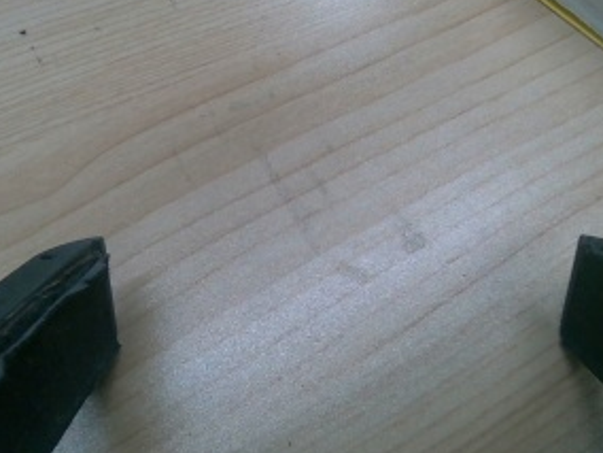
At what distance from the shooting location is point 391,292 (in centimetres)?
10.3

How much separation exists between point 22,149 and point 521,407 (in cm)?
13.2

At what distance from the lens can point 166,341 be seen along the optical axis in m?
0.098

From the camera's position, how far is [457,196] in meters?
0.114

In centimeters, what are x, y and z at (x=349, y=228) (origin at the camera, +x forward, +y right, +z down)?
(11.0, 1.1, 0.1)

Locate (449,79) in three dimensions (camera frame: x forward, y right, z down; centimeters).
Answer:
(12.9, 4.1, -4.1)

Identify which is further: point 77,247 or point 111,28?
point 111,28

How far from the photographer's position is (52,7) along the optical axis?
0.457ft

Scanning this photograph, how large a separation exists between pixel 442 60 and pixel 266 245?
0.075 m

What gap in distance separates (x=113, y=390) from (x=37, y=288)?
0.119 feet

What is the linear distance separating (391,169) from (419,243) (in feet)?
0.068

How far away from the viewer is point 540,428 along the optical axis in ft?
0.302

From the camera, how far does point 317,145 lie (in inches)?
4.70

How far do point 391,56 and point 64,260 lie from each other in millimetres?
103

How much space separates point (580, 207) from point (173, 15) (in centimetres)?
12.5

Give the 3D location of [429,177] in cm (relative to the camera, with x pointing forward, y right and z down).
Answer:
(11.6, 3.2, -1.2)

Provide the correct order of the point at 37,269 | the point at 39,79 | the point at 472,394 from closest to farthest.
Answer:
the point at 37,269, the point at 472,394, the point at 39,79

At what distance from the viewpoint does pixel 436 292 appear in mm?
104

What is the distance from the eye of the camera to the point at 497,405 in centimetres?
9.4

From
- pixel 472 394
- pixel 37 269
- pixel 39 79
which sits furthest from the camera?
pixel 39 79

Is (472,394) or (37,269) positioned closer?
(37,269)

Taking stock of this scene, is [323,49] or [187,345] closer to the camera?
[187,345]

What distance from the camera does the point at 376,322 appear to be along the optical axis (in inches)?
3.95
